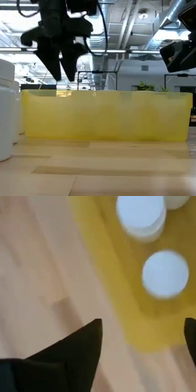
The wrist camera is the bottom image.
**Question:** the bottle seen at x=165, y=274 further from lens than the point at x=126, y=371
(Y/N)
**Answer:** N.

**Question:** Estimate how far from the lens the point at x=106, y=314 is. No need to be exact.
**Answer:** 23 centimetres.

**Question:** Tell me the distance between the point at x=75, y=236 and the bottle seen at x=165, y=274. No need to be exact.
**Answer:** 14 centimetres.

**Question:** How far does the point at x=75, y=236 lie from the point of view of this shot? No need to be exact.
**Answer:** 23 centimetres.

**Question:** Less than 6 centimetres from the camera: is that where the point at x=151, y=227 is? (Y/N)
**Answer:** N.

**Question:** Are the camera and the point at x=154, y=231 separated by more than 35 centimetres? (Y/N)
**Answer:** N.

